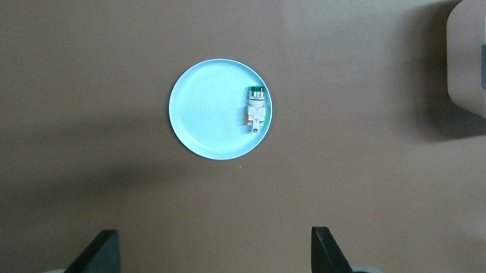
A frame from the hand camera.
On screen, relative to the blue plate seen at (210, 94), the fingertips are lower.
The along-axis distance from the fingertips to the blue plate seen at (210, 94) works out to 43 cm.
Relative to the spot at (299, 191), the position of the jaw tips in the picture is lower.
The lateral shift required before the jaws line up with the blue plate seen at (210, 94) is 4 cm left.
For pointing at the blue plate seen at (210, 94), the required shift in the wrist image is up.
